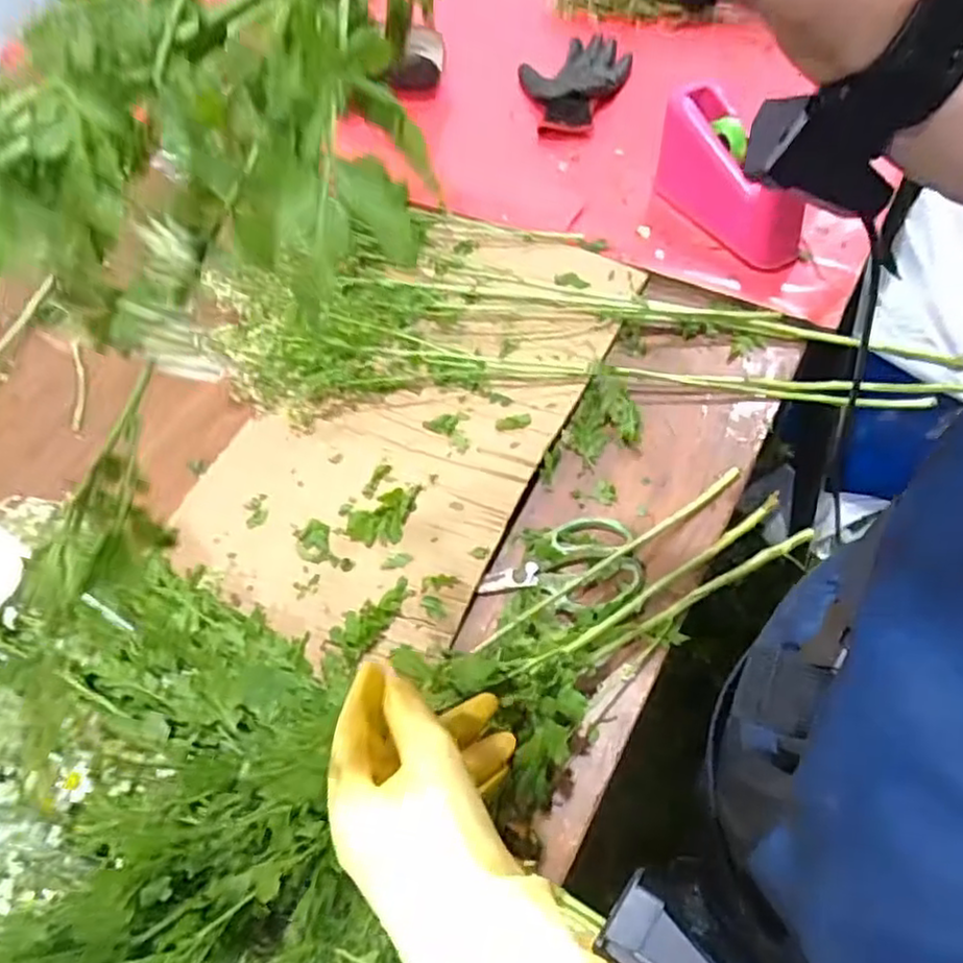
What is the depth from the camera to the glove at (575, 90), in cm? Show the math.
Opposite edges: (530, 102), (631, 55)
Real size across the line of sight: about 14.5 cm
Size in the image = sqrt((631 - 530)^2 + (102 - 55)^2) = 111 px
Focal length: about 720 px
Depth = focal length * real size / size in the image = 720 * 14.5 / 111 = 94.1 cm
